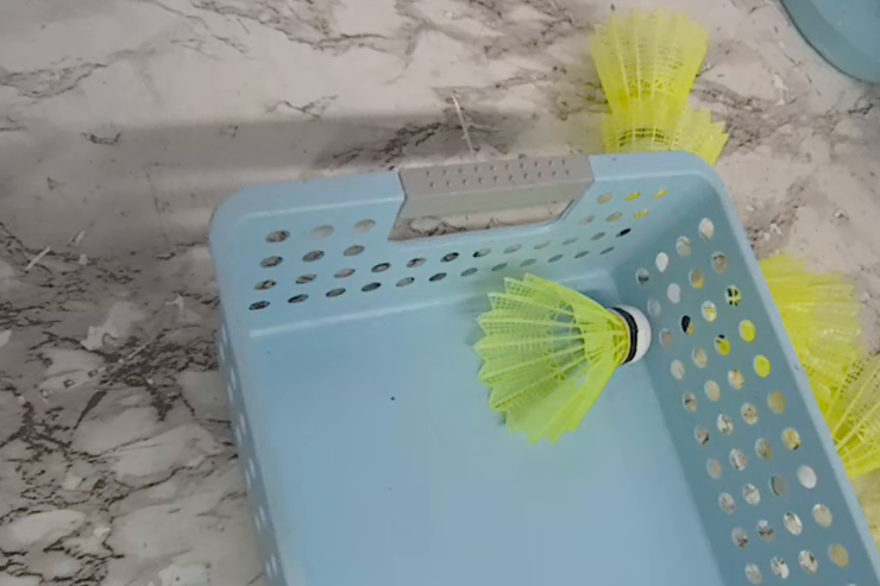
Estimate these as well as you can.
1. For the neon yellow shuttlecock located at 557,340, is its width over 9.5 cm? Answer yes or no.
no
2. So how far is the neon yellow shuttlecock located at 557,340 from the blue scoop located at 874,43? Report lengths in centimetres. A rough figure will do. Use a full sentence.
The actual distance between the neon yellow shuttlecock located at 557,340 and the blue scoop located at 874,43 is close to 39 cm.
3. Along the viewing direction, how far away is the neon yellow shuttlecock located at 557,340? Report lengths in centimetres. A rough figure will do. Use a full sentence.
The neon yellow shuttlecock located at 557,340 sits 33 cm from the camera.
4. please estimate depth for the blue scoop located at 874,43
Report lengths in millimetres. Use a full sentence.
In camera coordinates, the blue scoop located at 874,43 has a depth of 572 mm.
